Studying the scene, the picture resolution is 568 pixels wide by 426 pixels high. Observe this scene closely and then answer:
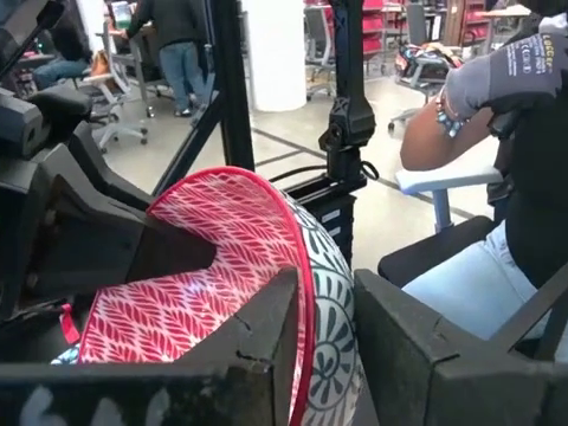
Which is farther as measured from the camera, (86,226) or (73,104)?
(73,104)

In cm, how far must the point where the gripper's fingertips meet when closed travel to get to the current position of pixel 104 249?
9.2

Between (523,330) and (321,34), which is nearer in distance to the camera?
(523,330)

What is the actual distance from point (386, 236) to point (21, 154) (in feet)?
6.464

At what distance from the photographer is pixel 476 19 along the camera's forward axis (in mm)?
2616

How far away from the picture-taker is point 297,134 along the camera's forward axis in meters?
3.087

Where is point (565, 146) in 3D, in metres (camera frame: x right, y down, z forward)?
(0.384, -0.091, 0.511)

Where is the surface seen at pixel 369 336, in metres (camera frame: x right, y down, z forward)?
(0.019, 0.028, 0.086)

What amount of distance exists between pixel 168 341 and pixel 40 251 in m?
0.063

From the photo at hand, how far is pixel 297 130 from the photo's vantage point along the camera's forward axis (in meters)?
3.170

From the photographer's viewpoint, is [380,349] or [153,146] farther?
[153,146]

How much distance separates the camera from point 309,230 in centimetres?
10.8

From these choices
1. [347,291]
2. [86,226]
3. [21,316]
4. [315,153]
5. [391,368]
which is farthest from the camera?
[315,153]

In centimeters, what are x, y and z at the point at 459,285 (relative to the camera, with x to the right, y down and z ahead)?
(34.1, 14.1, 73.2)

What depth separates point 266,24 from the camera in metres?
3.097

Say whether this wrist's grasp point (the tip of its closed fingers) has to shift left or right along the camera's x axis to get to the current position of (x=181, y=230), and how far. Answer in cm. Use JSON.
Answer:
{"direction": "left", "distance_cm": 5.6}

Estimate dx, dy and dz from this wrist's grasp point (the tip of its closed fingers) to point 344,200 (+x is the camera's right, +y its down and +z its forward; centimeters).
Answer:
(10.4, -4.4, 61.8)

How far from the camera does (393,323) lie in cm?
7.2

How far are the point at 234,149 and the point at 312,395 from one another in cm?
50.1

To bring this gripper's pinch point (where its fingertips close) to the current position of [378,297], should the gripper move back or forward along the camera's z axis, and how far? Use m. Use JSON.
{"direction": "back", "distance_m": 0.026}

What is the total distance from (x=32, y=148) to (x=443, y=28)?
111.83 inches

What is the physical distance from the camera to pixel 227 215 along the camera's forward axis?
0.156m

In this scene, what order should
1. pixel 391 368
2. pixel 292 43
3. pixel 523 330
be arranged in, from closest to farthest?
1. pixel 391 368
2. pixel 523 330
3. pixel 292 43

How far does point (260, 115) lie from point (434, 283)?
3.076 m

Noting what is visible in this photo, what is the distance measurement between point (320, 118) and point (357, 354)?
3.429 meters

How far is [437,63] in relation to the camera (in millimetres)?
2151

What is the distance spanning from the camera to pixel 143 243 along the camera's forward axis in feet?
0.511
